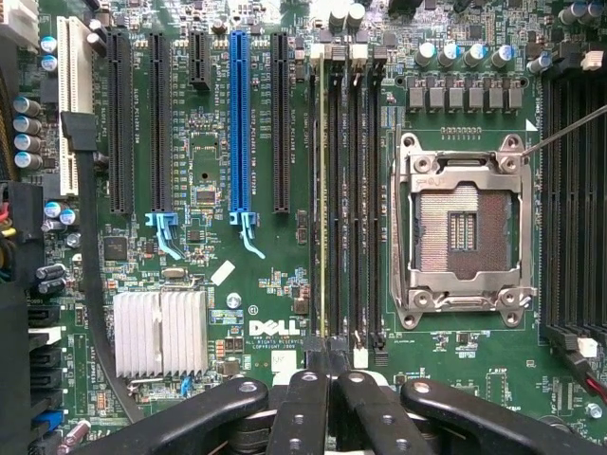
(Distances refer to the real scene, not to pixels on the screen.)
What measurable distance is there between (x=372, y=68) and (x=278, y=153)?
0.065m

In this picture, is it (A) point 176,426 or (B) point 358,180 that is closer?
(A) point 176,426

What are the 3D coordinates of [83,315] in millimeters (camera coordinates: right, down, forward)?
(-116, 44, 196)

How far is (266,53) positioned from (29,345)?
18.4 cm

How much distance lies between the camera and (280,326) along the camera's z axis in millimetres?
197

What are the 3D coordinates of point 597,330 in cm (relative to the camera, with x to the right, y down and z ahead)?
(15.2, 5.1, 19.0)

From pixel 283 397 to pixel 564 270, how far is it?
175mm

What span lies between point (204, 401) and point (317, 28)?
0.603ft

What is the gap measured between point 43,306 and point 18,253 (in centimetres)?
3.3

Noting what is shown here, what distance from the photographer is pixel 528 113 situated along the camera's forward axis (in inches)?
7.81

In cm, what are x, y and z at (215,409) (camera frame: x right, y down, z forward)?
(-2.0, 4.2, 8.8)

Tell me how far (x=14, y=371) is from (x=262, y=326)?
112mm

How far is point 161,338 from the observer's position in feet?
0.618

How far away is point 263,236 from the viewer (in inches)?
7.73

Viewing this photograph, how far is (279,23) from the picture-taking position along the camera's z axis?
19.4cm

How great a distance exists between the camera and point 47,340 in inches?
7.38

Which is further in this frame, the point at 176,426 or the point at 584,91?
the point at 584,91

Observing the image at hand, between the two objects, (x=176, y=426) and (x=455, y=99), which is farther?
(x=455, y=99)

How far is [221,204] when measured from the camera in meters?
0.195

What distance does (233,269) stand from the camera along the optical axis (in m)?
0.196

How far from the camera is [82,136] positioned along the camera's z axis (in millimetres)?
173
